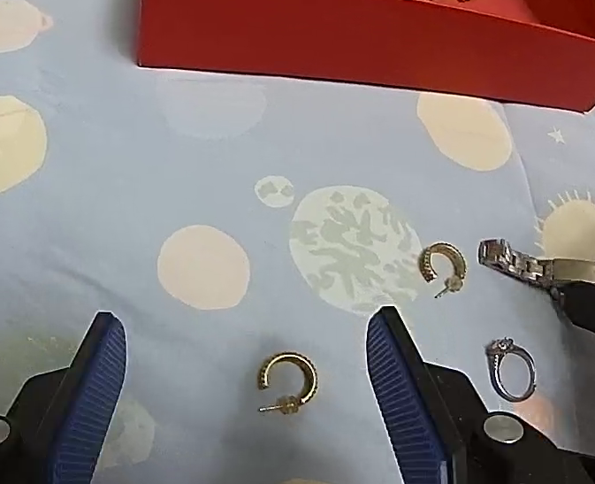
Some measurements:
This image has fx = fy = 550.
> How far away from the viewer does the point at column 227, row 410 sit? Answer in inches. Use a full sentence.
Measured from the camera, the point at column 227, row 410 is 6.0 inches away.
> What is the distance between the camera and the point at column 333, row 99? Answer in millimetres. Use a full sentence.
From where the picture was taken, the point at column 333, row 99 is about 222 millimetres away.
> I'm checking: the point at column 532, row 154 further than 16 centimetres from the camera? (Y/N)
Y
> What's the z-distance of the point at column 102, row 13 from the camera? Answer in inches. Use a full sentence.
Looking through the camera, the point at column 102, row 13 is about 8.3 inches away.
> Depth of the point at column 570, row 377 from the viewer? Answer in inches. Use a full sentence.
Along the camera's viewing axis, the point at column 570, row 377 is 7.5 inches out.
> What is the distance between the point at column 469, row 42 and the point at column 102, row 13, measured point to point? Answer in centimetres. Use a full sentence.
The distance of the point at column 469, row 42 from the point at column 102, row 13 is about 15.9 centimetres.
